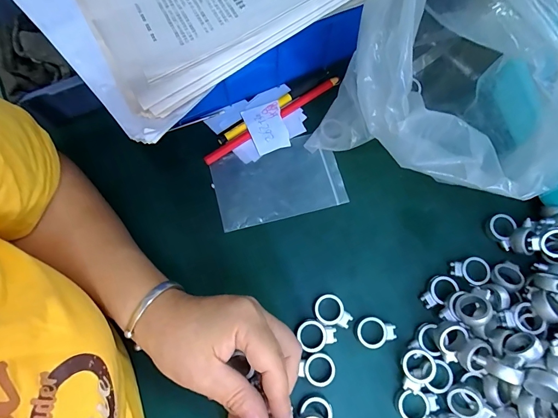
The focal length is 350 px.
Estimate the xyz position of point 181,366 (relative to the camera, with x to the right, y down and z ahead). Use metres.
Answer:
(-0.061, 0.099, 0.218)

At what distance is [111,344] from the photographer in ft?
0.77

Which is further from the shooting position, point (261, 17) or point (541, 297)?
point (541, 297)

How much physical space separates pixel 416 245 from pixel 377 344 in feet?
0.32

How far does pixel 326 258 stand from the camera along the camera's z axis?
0.32 meters

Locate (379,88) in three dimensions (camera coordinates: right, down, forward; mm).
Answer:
(68, -81, 233)

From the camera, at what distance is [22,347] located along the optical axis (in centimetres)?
17.1

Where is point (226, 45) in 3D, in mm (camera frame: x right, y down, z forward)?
(-38, -120, 254)

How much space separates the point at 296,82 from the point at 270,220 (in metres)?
0.16

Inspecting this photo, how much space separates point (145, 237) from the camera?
333 millimetres

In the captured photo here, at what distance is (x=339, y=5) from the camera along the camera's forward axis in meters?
0.26

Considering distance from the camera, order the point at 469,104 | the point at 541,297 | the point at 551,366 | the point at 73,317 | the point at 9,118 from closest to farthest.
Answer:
1. the point at 73,317
2. the point at 9,118
3. the point at 551,366
4. the point at 541,297
5. the point at 469,104

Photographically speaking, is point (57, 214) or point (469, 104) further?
point (469, 104)

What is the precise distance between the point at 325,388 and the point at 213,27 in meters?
0.31

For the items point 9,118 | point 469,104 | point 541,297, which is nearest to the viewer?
point 9,118

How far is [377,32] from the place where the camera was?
0.777ft

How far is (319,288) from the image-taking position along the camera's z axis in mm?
312

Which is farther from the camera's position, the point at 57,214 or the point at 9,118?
the point at 57,214

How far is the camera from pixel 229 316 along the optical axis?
225 mm

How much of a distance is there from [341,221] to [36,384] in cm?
25.6

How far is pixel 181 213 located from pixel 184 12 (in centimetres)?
17.5

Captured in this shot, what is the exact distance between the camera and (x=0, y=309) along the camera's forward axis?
0.17 metres

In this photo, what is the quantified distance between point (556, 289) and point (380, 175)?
0.564ft
